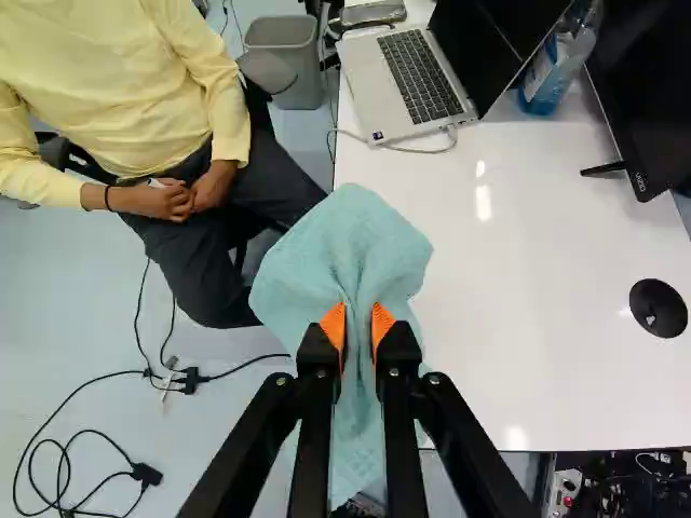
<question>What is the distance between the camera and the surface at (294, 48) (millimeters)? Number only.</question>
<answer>1228</answer>
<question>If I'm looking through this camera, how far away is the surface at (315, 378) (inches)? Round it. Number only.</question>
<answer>5</answer>
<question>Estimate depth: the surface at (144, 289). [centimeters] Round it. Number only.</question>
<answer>127</answer>
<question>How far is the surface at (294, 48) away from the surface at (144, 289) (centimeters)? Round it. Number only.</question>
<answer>140</answer>
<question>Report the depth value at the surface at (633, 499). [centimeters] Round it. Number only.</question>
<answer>74</answer>
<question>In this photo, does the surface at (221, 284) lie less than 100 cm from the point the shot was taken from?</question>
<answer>Yep.</answer>
